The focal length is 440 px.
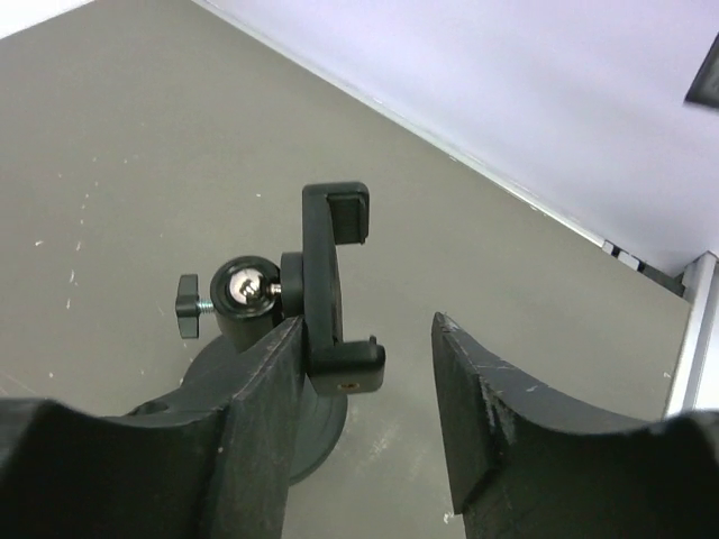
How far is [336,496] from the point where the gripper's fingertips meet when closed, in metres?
0.19

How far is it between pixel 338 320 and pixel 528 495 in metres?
0.09

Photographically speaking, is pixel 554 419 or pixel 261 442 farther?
pixel 261 442

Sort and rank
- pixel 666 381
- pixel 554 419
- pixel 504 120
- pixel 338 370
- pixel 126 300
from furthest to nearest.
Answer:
pixel 504 120, pixel 666 381, pixel 126 300, pixel 338 370, pixel 554 419

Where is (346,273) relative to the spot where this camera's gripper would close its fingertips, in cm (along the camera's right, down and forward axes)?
(-1.7, -1.7, 22.0)

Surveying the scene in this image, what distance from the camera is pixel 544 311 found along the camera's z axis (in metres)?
0.38

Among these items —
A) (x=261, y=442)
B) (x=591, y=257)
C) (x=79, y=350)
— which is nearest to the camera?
(x=261, y=442)

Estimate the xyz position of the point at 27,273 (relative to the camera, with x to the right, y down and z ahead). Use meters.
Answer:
(-0.251, 0.002, 0.323)

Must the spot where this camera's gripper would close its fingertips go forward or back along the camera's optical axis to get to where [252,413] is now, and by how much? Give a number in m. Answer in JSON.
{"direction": "back", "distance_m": 0.066}

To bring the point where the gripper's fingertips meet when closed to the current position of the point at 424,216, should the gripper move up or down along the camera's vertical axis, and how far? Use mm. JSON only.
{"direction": "up", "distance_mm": 70}

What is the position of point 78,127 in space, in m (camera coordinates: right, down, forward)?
(-0.264, -0.132, 0.400)

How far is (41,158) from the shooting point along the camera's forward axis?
0.38 metres

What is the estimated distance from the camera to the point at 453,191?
0.44 meters

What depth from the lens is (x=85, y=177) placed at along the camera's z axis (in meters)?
0.37

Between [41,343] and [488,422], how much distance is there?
33.3 cm

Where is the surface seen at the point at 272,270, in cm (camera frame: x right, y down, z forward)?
(-3.3, 0.0, 15.8)

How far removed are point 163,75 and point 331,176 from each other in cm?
21.4

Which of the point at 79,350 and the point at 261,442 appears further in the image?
the point at 79,350

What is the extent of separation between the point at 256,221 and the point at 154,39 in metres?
0.27

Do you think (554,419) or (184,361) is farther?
(184,361)

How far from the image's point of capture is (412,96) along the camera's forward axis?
1.713 feet

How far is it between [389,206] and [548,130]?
19.7 cm

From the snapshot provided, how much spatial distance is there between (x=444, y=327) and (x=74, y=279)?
12.29 inches

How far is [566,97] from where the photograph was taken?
42.7cm

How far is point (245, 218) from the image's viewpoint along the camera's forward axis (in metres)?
0.38

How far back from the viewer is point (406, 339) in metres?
0.35

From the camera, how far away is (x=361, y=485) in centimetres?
28.9
